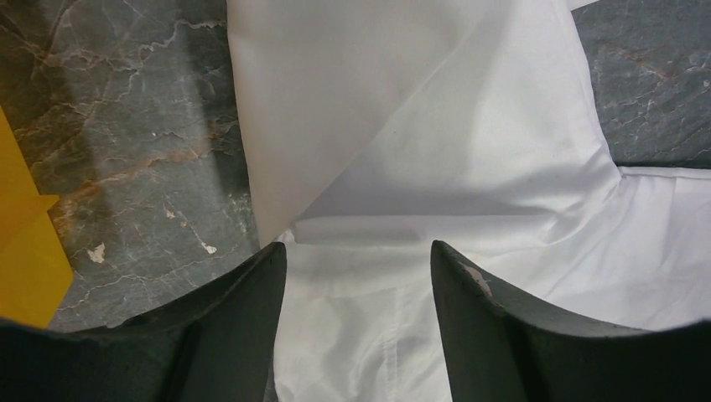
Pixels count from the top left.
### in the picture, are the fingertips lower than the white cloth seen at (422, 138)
Yes.

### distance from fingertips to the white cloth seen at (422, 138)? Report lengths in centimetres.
6.0 centimeters.

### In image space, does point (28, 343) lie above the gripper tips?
No.

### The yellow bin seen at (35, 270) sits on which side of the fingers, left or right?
Left.

